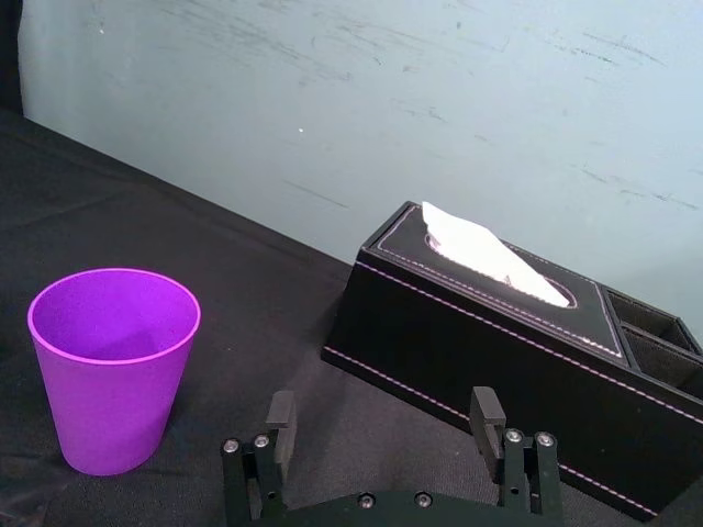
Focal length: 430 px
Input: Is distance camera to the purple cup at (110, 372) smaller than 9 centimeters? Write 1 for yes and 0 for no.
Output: 0
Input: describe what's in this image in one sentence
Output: A purple cup and a black tissue box with a white tissue sticking out sit on a dark cloth in front of a scuffed pale wall, with gripper jaws at the bottom edge.
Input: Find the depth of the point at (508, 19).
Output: about 53.3 centimeters
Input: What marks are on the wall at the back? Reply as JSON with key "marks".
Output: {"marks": "dark scuffs and scratches"}
